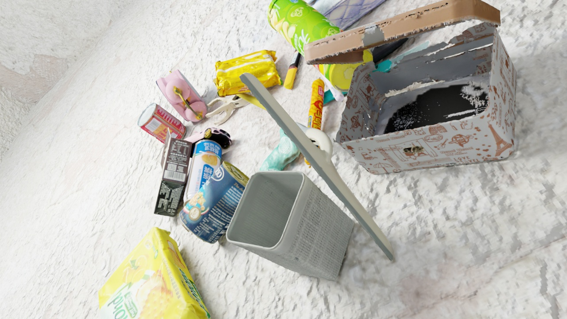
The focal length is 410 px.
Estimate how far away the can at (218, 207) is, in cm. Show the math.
Edges: (239, 170), (194, 234)
Physical span across the view ≈ 12.3 cm
Span in pixels = √((239 − 194)² + (234 − 170)²) = 78 px
Distance from the camera = focal length × physical span / span in pixels = 410 × 12.3 / 78 = 64.7 cm
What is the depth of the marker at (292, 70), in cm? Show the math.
Edges: (296, 50), (287, 89)
Physical span across the view ≈ 7.5 cm
Span in pixels = √((296 − 287)² + (89 − 50)²) = 40 px
Distance from the camera = focal length × physical span / span in pixels = 410 × 7.5 / 40 = 76.9 cm
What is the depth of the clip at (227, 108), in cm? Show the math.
Edges: (207, 117), (236, 95)
Physical span across the view ≈ 7.8 cm
Span in pixels = √((236 − 207)² + (117 − 95)²) = 36 px
Distance from the camera = focal length × physical span / span in pixels = 410 × 7.8 / 36 = 88.8 cm
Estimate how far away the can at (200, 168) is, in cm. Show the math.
Edges: (199, 141), (185, 205)
Physical span across the view ≈ 11.9 cm
Span in pixels = √((199 − 185)² + (205 − 141)²) = 66 px
Distance from the camera = focal length × physical span / span in pixels = 410 × 11.9 / 66 = 73.9 cm
